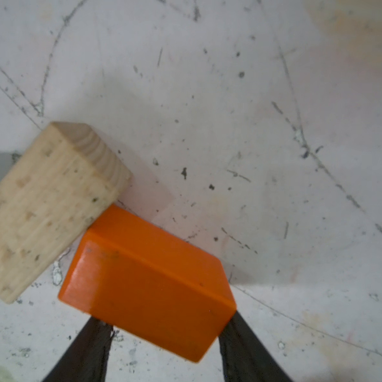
the orange block @ (x=147, y=278) sideways correction: 0.6 centimetres left
pre-approach fingertip alignment for the plain-wood brick @ (x=36, y=214): 4.2 centimetres left, 4.9 centimetres up
required vertical end effector shift to the orange block @ (x=147, y=278), wrist frame: 2.9 centimetres up
